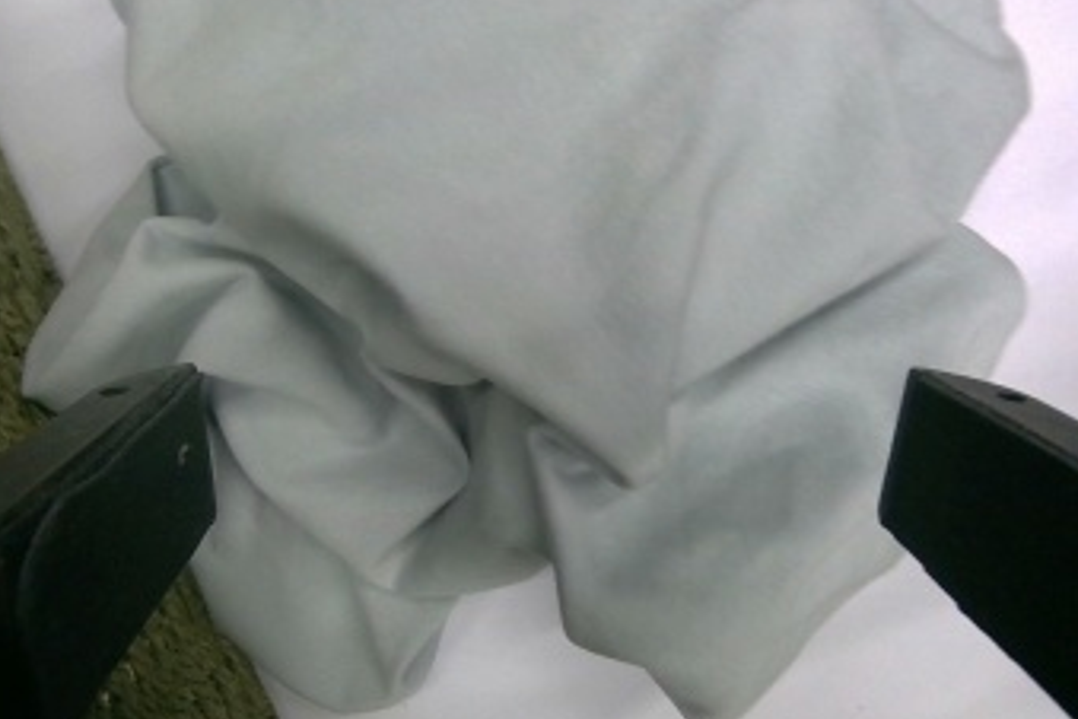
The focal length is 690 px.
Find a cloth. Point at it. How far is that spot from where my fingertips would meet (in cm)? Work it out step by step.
Where the fingertips would meet: at (539, 402), depth ≈ 11.4 cm
Cloth: at (570, 214), depth ≈ 12.2 cm
Forward = object depth - fingertip depth = 12.2 - 11.4 = 0.8 cm
Right of the fingertips ≈ 0.6 cm
Down from the fingertips ≈ -3.3 cm
Distance = √(forward² + right² + down²) = √(0.8² + 0.6² + (-3.3)²) = 3.4 cm
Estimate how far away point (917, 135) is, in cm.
15.0
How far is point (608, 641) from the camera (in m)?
0.141
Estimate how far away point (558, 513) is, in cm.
12.9
